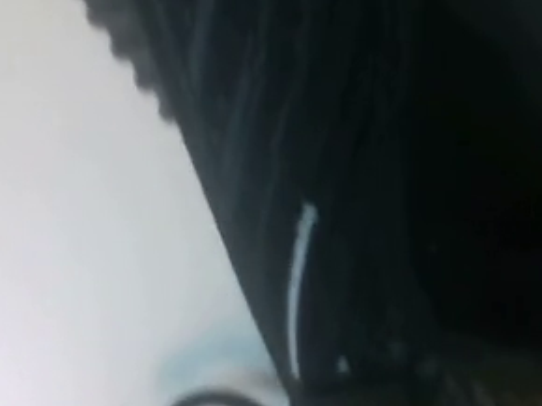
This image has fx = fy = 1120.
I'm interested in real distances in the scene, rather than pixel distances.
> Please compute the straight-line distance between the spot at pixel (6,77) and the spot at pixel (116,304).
~6.5cm
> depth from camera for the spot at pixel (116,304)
~27.9cm
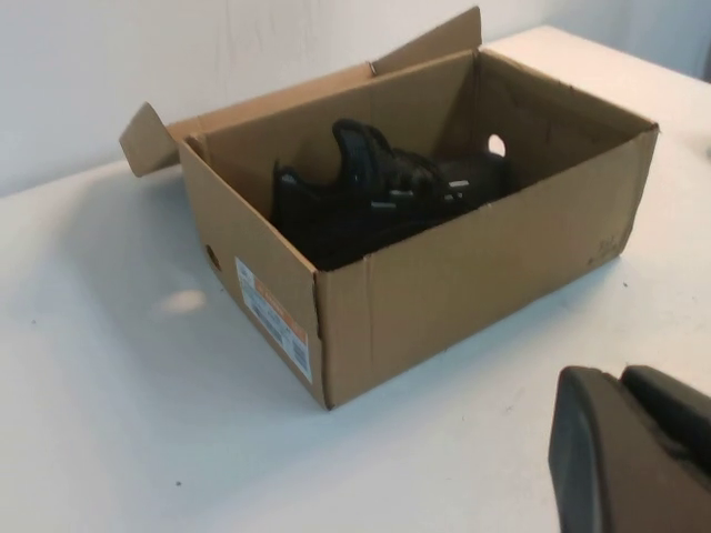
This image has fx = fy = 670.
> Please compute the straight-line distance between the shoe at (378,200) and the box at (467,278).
~11.6cm
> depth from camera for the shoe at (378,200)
~53.1cm
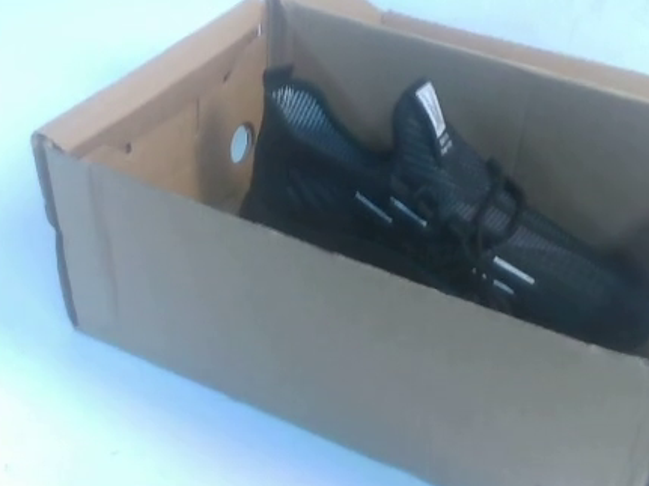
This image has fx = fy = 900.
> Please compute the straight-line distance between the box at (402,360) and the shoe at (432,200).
~12.6cm
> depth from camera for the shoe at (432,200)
~48.6cm
